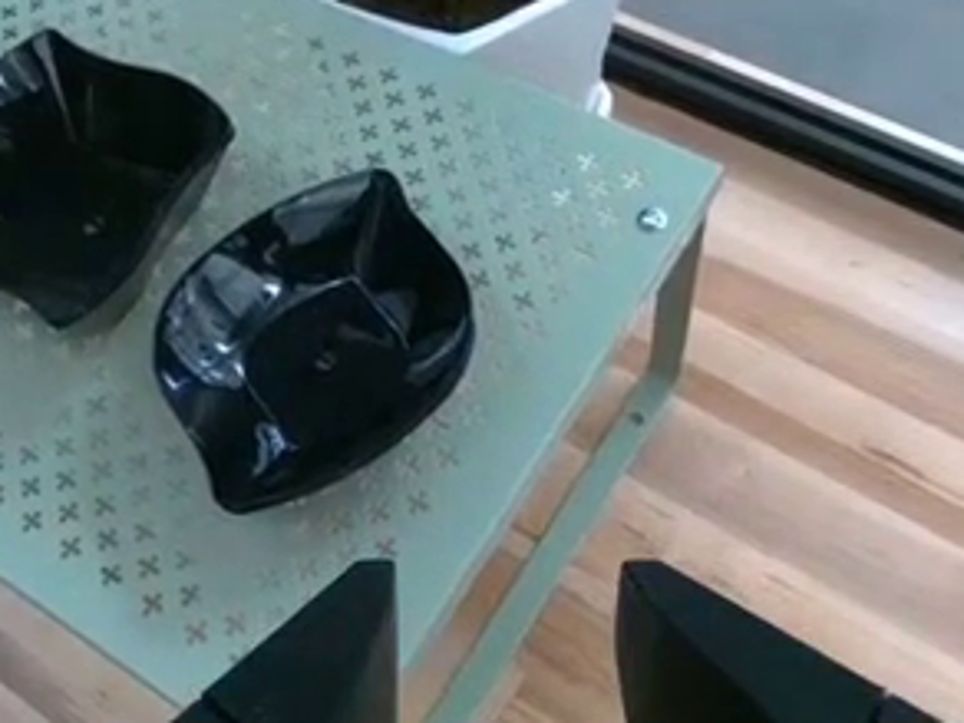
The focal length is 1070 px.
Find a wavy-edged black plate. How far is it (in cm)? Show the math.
Pixel: (315, 318)
Opposite edges: (179, 416), (451, 260)
Apparent span = √((451 - 179)² + (416 - 260)²) = 314 px
Real span ≈ 8.8 cm
Depth = focal length × real span / apparent span = 1070 × 8.8 / 314 = 30.0 cm
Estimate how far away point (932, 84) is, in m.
1.559
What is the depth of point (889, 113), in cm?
154.1
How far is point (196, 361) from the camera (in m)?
0.296
